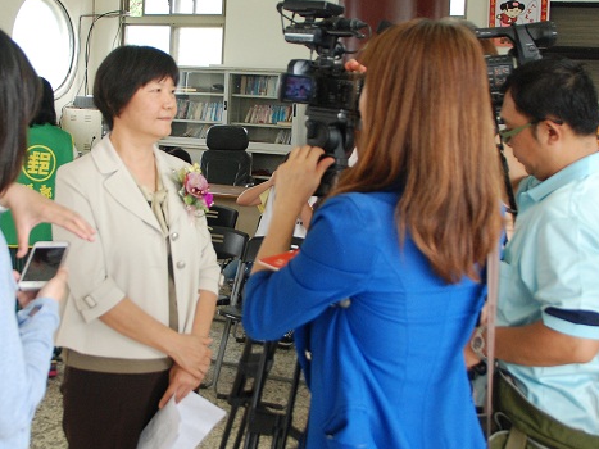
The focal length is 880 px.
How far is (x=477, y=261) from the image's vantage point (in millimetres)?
1406

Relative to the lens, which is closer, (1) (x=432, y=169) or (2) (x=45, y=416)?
(1) (x=432, y=169)

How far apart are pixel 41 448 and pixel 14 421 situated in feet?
8.44

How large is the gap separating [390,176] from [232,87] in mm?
9767

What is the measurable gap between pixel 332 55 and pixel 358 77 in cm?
11

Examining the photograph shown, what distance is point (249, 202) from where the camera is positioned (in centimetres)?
279

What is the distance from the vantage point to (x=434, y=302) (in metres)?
1.39

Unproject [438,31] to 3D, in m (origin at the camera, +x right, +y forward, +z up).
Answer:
(0.22, 1.38, 0.30)

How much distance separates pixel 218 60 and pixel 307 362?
10.1 m

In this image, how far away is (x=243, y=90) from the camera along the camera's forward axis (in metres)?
10.9

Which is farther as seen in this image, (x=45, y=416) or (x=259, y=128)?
(x=259, y=128)

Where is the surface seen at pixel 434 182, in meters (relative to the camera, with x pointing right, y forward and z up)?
(0.20, 1.34, 0.06)

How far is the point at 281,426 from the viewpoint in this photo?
1806 millimetres

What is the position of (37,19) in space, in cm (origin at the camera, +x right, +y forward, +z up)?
(-344, 1120, 268)

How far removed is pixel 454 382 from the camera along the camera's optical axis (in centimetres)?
145

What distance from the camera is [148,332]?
1.99 m

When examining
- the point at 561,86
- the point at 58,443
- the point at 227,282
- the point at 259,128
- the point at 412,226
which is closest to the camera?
the point at 412,226

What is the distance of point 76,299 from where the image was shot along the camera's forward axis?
6.53 feet

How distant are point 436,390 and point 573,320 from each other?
0.47 meters

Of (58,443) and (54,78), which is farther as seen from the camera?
(54,78)

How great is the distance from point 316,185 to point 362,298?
0.27 meters

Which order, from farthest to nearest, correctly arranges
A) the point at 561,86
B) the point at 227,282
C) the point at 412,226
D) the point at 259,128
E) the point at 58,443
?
1. the point at 259,128
2. the point at 227,282
3. the point at 58,443
4. the point at 561,86
5. the point at 412,226

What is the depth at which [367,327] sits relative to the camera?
1.38 m
